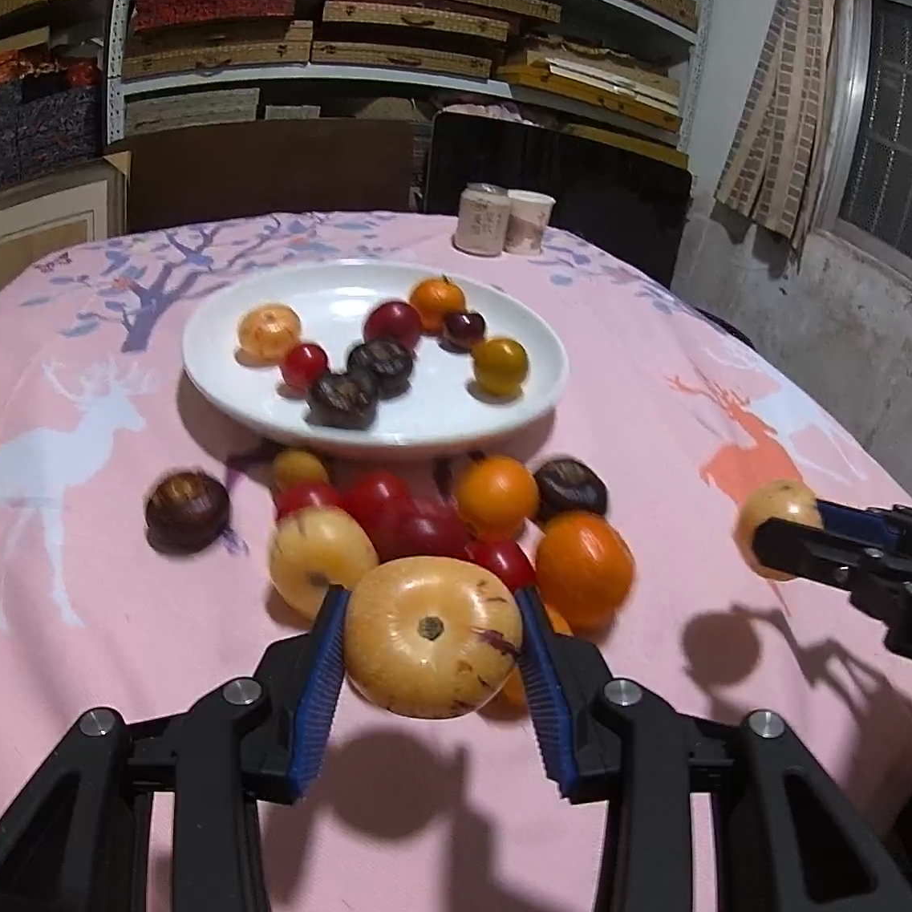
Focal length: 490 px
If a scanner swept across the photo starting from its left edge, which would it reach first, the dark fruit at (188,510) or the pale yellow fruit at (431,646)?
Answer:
the dark fruit
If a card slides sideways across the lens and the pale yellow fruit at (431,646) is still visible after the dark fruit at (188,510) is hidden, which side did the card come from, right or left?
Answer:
left
